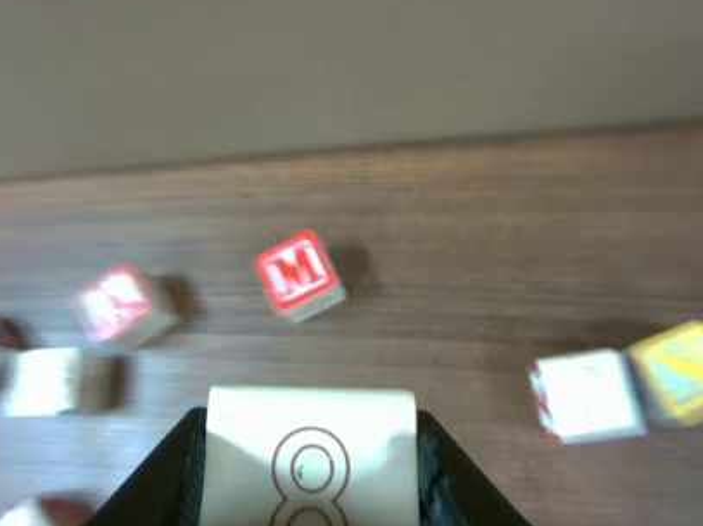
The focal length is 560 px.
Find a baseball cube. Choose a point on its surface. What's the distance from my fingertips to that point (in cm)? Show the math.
Where the fingertips would meet: at (311, 436), depth: about 9.5 cm
Baseball cube: at (588, 407), depth: about 21.7 cm
Forward = object depth - fingertip depth = 21.7 - 9.5 = 12.2 cm
Right of the fingertips: about 10.7 cm
Down from the fingertips: about 3.4 cm
Straight-line distance = sqrt(forward^2 + right^2 + down^2) = sqrt(12.2^2 + 10.7^2 + 3.4^2) = 16.6 cm
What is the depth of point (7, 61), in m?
0.23
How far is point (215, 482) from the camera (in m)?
0.08
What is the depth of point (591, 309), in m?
0.26
